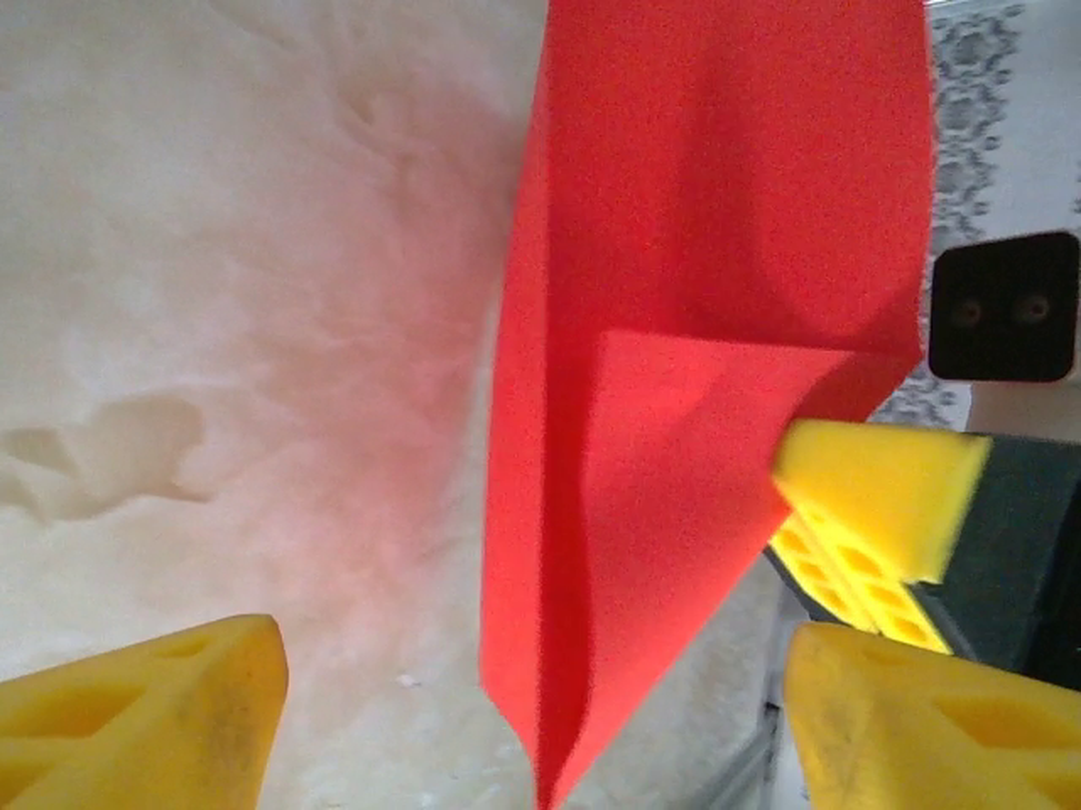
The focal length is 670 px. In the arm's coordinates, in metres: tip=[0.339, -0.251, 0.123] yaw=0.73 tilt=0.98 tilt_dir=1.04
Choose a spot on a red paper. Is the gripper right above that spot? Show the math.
Red paper: pixel (718, 252)
Going straight down, the gripper lands at: (161, 502)
Offset right in the picture ≈ 0.080 m
Offset up in the picture ≈ 0.058 m
Picture right, in the arm's axes = (cos(yaw), sin(yaw)) = (cos(0.73), sin(0.73)) = (0.745, 0.667)
Picture up, in the arm's axes = (-sin(yaw), cos(yaw)) = (-0.667, 0.745)
Move = offset right * picture right + offset up * picture up = 0.080 * (0.745, 0.667) + 0.058 * (-0.667, 0.745) = (0.021, 0.097) m
New position = tip + move = (0.339, -0.251) + (0.021, 0.097) = (0.360, -0.154) m
Length of the move = sqrt(0.021^2 + 0.097^2) = 0.099 m
Lined up (within 0.02 m)? 0.099 >= 0.02, so no
